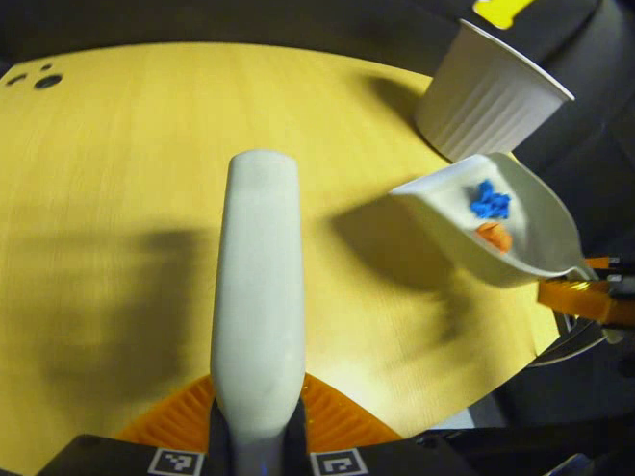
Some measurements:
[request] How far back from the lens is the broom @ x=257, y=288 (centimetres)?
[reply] 11.4
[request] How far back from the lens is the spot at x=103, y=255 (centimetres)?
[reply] 23.7
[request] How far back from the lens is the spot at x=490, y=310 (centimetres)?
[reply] 36.1
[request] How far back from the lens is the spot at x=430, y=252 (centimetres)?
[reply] 37.0
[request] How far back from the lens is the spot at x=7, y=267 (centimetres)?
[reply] 18.7
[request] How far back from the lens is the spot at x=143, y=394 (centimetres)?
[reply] 19.3
